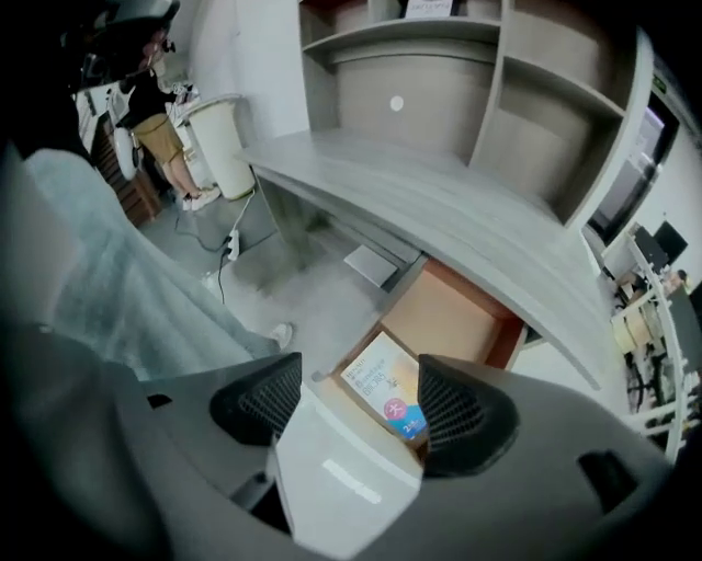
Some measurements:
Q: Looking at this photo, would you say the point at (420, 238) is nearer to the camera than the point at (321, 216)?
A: Yep.
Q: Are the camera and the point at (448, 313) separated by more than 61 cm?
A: Nope.
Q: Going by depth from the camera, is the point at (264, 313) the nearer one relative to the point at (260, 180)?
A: Nope.
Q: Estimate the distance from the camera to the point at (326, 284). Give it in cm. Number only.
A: 95.9
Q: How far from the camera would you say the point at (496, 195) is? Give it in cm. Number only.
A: 23.4
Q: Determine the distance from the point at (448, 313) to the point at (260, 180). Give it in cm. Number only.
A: 71.9
